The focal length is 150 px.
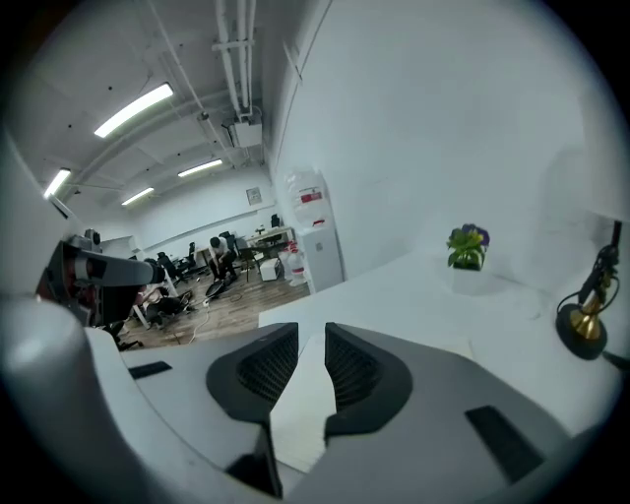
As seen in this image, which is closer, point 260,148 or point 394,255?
point 394,255

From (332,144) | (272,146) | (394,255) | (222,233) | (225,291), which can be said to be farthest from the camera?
(222,233)

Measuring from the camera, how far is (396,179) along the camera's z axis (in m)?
0.518

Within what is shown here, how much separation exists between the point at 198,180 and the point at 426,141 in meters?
6.371

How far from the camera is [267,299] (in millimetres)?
2022

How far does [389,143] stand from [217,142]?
4.628 m

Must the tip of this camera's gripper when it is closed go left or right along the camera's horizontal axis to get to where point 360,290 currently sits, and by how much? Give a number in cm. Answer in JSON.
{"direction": "right", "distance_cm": 14.4}

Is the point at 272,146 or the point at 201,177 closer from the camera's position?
the point at 272,146

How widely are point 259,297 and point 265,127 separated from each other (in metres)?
3.685

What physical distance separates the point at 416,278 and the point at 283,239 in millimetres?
5223

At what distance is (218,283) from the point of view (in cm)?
263.5

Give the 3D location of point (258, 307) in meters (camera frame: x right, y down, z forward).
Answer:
(-0.745, 0.799, 1.863)

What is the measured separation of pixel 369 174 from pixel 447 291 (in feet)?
1.951

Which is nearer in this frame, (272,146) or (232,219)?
(272,146)

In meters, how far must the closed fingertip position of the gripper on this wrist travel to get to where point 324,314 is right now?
0.276

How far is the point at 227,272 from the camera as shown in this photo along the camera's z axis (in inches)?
129.76

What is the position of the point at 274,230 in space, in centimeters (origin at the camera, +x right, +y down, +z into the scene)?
(-89.4, -40.8, 329.5)

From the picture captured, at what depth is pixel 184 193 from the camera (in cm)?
423.3

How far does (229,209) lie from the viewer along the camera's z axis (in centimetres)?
492.0

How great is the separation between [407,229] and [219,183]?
5981 mm

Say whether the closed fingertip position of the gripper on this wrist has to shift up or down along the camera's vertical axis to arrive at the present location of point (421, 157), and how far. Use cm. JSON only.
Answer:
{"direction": "up", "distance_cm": 35.5}

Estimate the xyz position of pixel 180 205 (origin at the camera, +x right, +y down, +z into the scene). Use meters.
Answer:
(-4.914, -1.611, 4.278)

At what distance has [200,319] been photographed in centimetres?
171.9

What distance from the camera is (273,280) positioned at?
263.2 centimetres

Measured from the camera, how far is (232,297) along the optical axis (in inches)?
88.43

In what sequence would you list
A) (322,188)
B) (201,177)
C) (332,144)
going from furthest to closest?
(201,177) > (322,188) > (332,144)

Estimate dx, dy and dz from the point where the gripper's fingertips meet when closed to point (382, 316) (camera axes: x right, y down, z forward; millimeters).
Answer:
(161, 99, 191)
